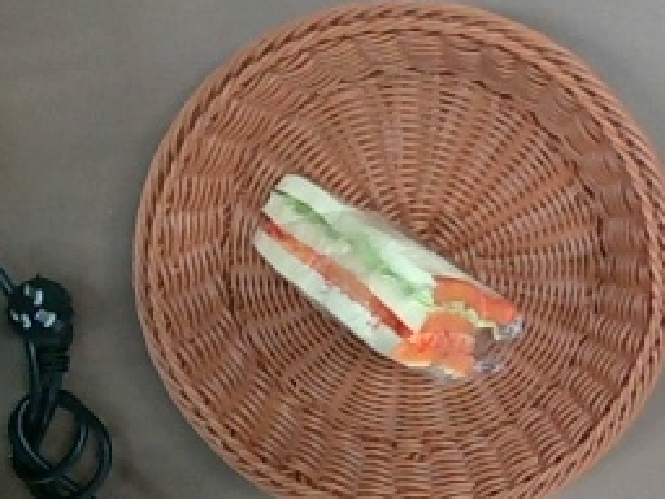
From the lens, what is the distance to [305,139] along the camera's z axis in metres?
0.572

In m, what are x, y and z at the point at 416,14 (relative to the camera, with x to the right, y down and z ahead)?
(0.045, -0.121, 0.535)

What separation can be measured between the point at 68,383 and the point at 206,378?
0.101m

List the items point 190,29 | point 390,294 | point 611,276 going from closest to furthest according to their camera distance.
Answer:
point 390,294
point 611,276
point 190,29

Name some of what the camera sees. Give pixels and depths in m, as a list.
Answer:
- basket (214, 409): 0.580 m

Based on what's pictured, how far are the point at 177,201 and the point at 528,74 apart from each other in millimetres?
199

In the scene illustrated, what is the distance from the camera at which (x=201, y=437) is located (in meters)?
0.630

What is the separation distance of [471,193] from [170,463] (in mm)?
252

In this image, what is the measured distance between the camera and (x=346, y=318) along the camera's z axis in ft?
1.731

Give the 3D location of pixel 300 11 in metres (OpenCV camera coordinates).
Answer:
(-0.015, -0.129, 0.575)

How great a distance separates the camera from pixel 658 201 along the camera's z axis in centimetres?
52.9

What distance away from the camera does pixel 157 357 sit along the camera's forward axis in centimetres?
57.5

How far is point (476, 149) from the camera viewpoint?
1.839 ft

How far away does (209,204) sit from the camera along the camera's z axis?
22.60 inches

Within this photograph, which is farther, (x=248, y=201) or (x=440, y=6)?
(x=248, y=201)

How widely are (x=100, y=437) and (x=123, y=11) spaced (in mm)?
245

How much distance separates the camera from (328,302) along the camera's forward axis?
21.12 inches

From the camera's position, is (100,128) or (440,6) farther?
(100,128)
